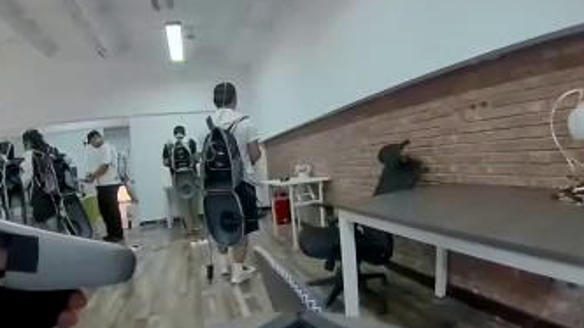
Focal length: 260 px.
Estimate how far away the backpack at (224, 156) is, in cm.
190.0
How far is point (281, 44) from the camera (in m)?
3.441
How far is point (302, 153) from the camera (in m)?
3.512
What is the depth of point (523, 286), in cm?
105.1
